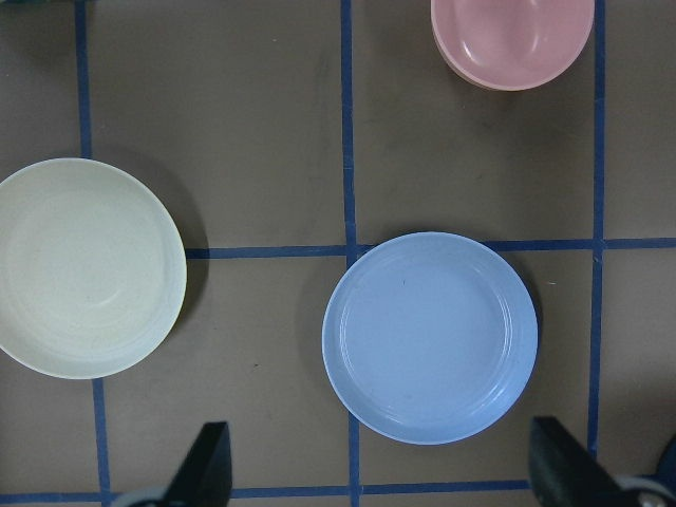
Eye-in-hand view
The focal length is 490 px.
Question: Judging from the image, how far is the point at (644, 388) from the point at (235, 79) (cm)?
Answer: 50.1cm.

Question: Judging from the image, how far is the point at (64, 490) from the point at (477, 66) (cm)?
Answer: 57.2cm.

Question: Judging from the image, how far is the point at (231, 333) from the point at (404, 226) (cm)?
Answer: 19.6cm.

